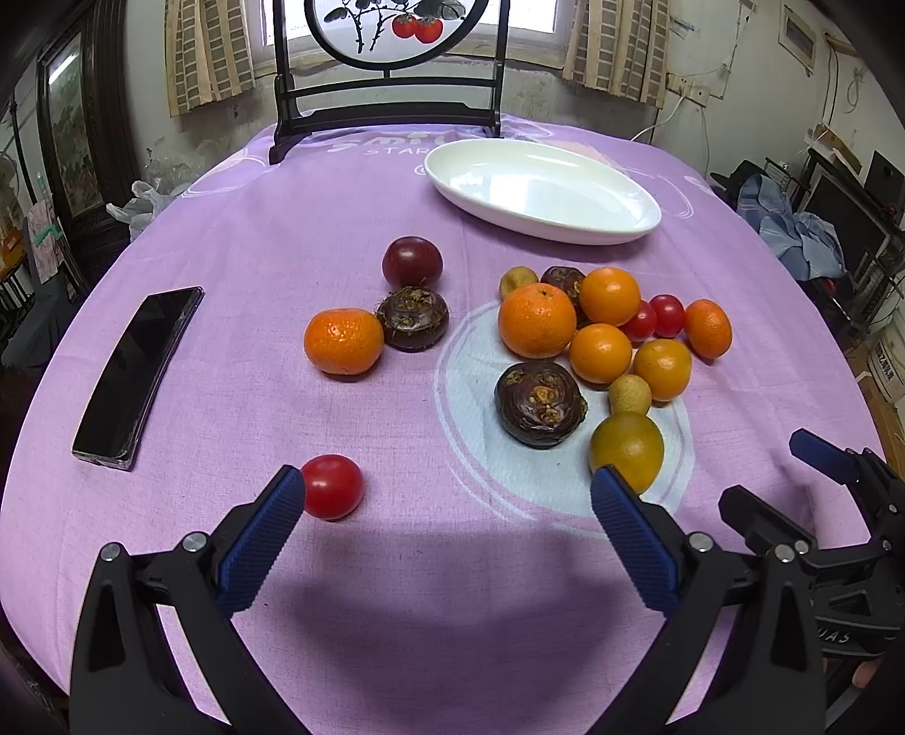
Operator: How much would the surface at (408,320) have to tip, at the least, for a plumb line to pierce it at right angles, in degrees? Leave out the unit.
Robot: 14
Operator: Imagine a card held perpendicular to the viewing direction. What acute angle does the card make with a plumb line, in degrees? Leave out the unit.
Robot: 53
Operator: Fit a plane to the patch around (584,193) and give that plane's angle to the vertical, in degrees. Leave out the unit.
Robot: 86
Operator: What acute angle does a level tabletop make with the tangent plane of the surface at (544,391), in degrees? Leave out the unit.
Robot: 7
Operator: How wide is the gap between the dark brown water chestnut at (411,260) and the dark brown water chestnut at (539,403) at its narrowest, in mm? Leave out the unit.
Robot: 81
